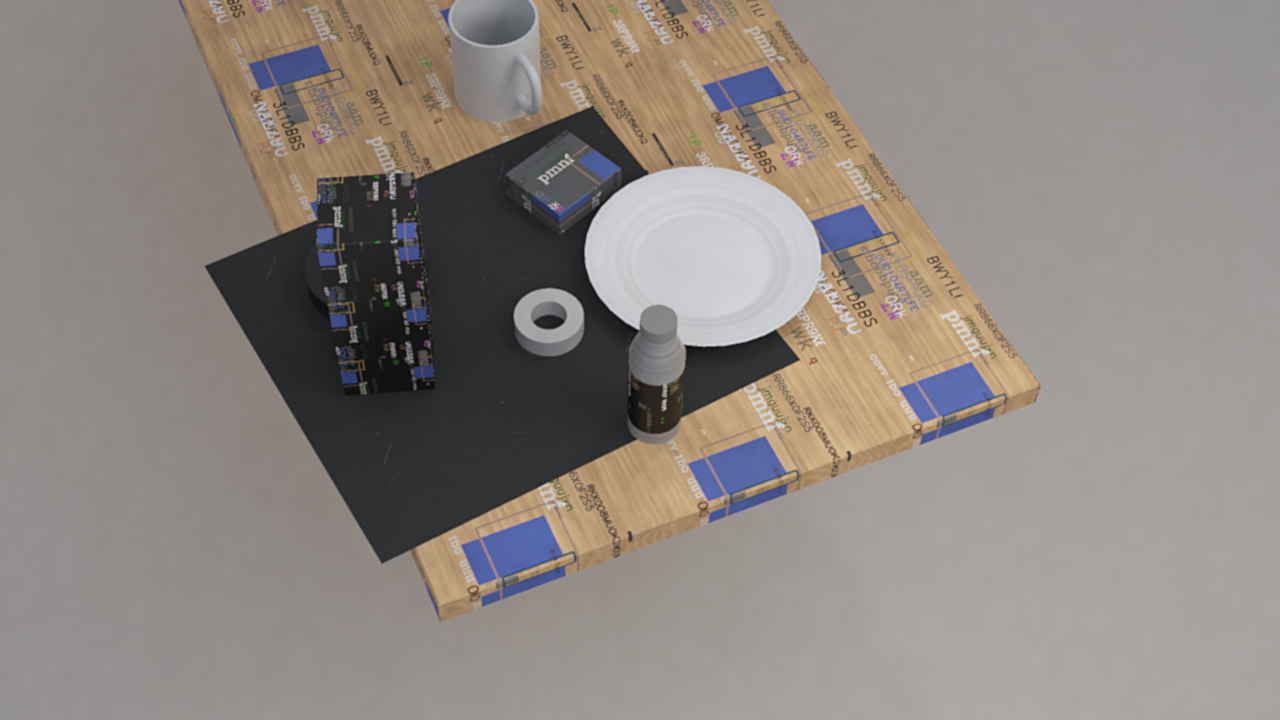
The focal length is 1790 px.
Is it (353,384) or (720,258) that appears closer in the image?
(353,384)

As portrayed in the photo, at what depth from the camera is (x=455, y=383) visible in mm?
1546

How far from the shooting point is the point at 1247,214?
2.531 meters

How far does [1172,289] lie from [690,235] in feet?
3.435

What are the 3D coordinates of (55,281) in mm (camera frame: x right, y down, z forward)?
(-787, -106, 2416)

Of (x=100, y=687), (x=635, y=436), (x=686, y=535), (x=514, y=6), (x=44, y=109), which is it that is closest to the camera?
(x=635, y=436)

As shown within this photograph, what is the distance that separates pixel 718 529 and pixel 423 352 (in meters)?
0.783

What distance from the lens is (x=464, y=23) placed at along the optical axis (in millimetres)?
1725

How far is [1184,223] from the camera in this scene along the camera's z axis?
2518 millimetres

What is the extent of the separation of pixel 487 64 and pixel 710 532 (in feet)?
2.452

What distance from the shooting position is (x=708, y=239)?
1645mm

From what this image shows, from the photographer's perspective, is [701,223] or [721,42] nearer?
[701,223]

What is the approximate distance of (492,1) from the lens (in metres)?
1.722

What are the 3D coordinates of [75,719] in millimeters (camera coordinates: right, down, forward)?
(-639, 407, 2030)

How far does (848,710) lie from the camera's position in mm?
2055

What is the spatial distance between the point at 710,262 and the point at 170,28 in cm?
140.1

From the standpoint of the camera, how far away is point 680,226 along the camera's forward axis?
5.428ft

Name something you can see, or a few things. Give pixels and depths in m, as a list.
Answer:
- plate (704, 253): 1.635 m
